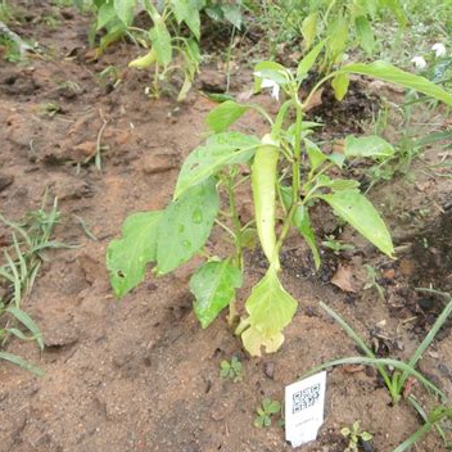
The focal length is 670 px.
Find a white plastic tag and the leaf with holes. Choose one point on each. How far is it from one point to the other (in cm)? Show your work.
White plastic tag: pixel (304, 408), depth ≈ 71.5 cm
Leaf with holes: pixel (186, 225), depth ≈ 65.7 cm
Offset across the image ≈ 23.0 cm
Depth offset = 71.5 − 65.7 = 5.8 cm
Total distance = √(offset across the image² + depth offset²) = √(23.0² + 5.8²) = 23.7 cm
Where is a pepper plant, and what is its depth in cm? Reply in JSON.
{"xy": [271, 191], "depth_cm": 63.5}
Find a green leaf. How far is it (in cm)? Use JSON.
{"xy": [399, 78], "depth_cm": 61.5}
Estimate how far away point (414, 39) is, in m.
1.423
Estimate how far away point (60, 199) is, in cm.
101.4
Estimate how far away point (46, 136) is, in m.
1.120
